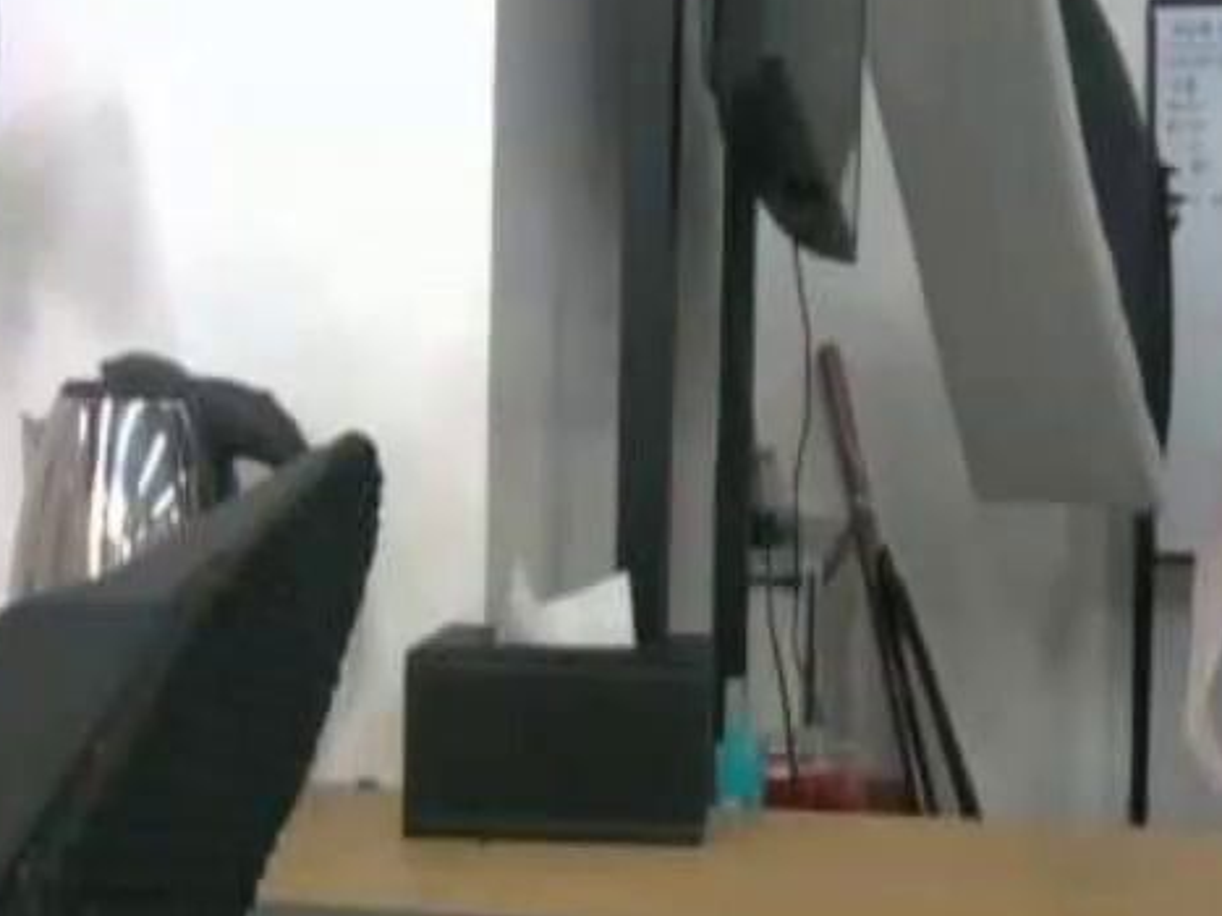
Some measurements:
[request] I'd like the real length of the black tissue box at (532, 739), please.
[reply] 0.202 meters.
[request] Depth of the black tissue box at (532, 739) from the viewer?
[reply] 0.848 meters.
